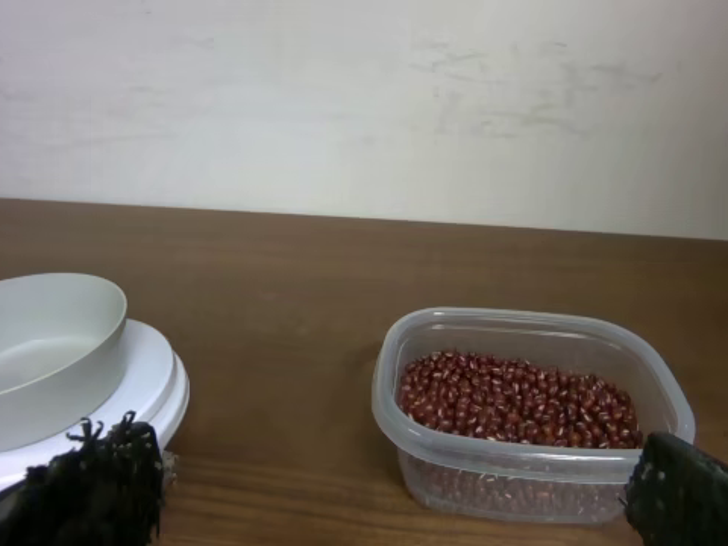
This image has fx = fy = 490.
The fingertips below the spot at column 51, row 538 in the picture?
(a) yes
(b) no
(b) no

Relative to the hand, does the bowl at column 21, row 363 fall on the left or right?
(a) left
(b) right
(a) left

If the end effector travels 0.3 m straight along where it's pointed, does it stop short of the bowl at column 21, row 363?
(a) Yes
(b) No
(b) No

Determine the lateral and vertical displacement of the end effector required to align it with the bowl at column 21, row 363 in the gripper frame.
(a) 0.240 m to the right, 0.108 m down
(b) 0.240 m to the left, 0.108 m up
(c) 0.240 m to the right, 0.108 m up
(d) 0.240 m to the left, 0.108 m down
(d) 0.240 m to the left, 0.108 m down

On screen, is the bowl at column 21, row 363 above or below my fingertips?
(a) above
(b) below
(a) above

